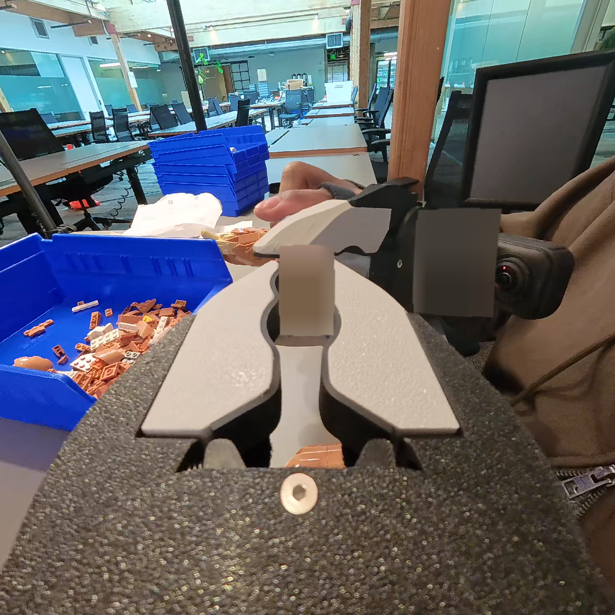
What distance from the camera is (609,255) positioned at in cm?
26.0

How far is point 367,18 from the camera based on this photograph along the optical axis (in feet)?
14.461

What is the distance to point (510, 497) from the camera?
0.183 ft

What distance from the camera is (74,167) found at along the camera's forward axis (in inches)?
73.13

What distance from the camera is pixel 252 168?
0.908 metres

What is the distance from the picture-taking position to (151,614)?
41mm

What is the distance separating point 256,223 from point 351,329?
2.635ft

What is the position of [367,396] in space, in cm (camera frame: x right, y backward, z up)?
(1.4, -7.2, -2.0)

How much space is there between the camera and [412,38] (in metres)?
1.251

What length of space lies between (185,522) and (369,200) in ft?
0.510

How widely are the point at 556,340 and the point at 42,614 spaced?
0.335m

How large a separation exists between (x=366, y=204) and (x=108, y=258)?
1.269 ft

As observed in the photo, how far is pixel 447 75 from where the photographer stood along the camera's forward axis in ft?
13.402

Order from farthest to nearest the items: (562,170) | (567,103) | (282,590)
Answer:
(562,170)
(567,103)
(282,590)

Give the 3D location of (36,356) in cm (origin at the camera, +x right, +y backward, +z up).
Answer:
(-29.6, -33.2, -5.1)

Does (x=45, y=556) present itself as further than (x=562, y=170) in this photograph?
No

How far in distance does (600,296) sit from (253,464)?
30.7 centimetres

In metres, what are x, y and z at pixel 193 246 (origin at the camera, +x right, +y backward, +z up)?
(-0.139, -0.364, 0.076)

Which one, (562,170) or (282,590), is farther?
(562,170)

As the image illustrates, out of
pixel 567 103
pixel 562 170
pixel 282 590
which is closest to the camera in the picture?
pixel 282 590

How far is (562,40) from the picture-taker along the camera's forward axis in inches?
87.76

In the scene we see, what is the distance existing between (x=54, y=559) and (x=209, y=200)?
2.381 feet
